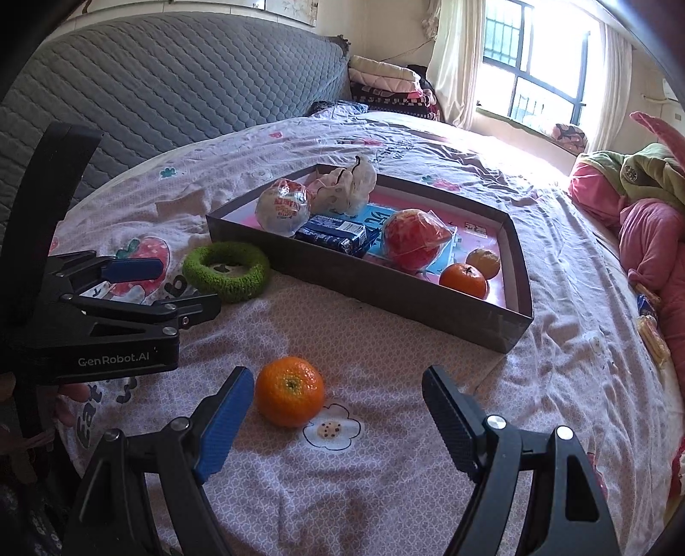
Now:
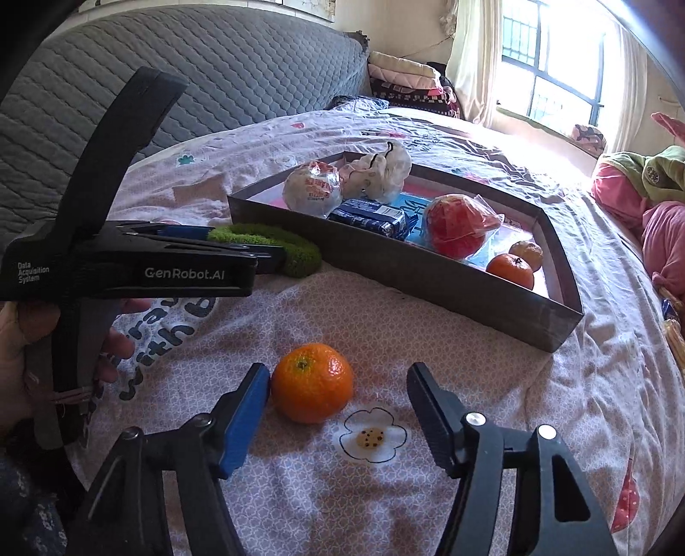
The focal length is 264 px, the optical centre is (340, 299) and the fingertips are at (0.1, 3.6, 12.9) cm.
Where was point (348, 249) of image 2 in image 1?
[311, 265]
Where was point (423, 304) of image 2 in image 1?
[378, 312]
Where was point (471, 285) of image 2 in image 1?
[423, 294]
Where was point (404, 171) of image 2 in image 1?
[370, 185]
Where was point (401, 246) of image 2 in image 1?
[358, 262]
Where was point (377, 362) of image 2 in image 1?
[334, 365]
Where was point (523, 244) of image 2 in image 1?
[479, 252]
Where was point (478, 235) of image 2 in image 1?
[430, 247]
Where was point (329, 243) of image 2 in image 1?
[294, 260]
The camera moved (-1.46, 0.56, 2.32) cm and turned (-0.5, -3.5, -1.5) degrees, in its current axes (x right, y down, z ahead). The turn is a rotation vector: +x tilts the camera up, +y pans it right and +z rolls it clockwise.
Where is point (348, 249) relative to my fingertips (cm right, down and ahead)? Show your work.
Match in image 1: (311, 265)
Lens distortion: small
Corrected for the turn = (311, 265) rotated by (0.5, 3.5, 1.5) degrees = (328, 262)
Shift in x = 328 − 348 = -20 px
Pixels from centre = 328 − 340 = -12 px
Depth = (focal length × move right − pixels from centre × move ahead) / shift = (264 × (-1.46) − (-12) × 2.32) / (-20) = (-385.44 − (-27.84)) / (-20) = -357.6 / (-20) = 17.9 cm
Right of the camera = (x − centre x) × depth / focal length = (348 − 340) × 17.9 / 264 = 0.5 cm
Down from the camera = (y − centre y) × depth / focal length = (249 − 299) × 17.9 / 264 = -3.4 cm
From the fingertips = (right, down, depth) − fingertips = (0.5, -3.4, 17.9) − (0.1, 3.6, 12.9) = (0.4, -7.0, 5.0) cm
Between the fingers? no
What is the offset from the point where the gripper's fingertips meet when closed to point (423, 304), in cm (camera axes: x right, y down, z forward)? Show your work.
Match in image 1: (378, 312)
Lens distortion: too large to triangulate
Estimated depth ≈ 16.6 cm
Right of the camera ≈ 5.5 cm
Down from the camera ≈ 0.3 cm
From the fingertips = (right, down, depth) − fingertips = (5.5, 0.3, 16.6) − (0.1, 3.6, 12.9) = (5.4, -3.3, 3.7) cm
Between the fingers? no
